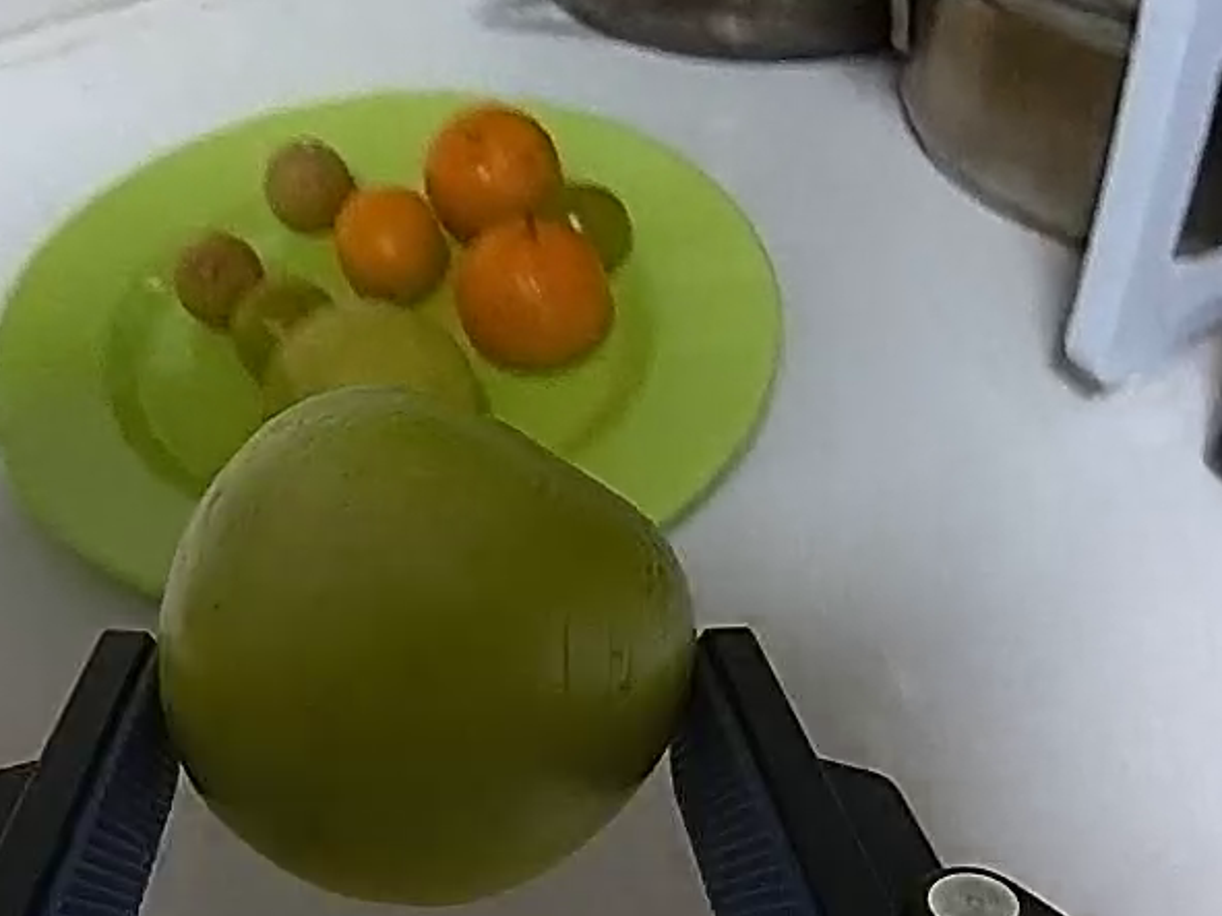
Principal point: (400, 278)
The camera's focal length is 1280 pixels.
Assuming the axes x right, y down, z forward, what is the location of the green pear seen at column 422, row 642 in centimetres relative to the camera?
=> 0.0, 2.6, 9.5
